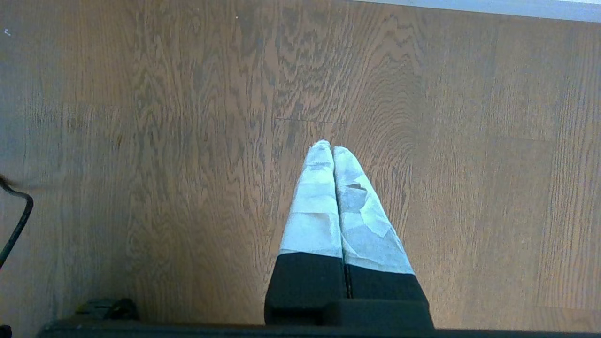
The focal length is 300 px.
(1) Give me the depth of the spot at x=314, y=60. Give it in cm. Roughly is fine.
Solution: 56 cm
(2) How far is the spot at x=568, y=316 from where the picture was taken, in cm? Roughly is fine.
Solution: 62 cm
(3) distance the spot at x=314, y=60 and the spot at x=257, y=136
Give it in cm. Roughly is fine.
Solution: 18 cm
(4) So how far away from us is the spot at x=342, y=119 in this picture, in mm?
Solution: 573 mm
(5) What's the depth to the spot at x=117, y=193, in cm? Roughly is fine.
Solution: 58 cm
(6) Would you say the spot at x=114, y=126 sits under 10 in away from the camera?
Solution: no
